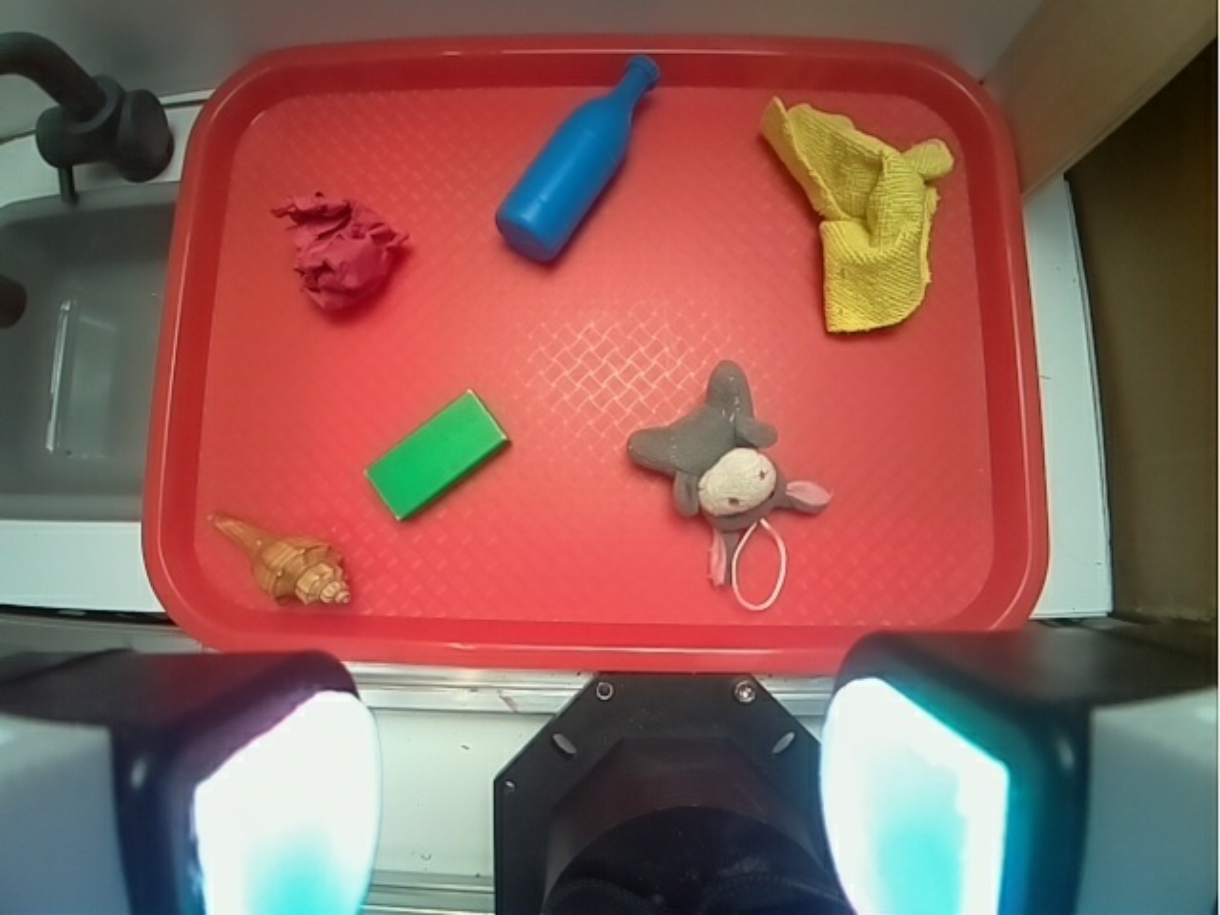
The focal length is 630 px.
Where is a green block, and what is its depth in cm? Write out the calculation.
Location: (429, 462)
Edge pixels: (382, 499), (488, 415)
Span in the image = √((488 - 382)² + (499 - 415)²) = 135 px
Physical span ≈ 6.2 cm
Depth = focal length × physical span / span in the image = 630 × 6.2 / 135 = 28.9 cm
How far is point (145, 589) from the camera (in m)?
0.313
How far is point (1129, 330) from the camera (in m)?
0.290
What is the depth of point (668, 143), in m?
0.321
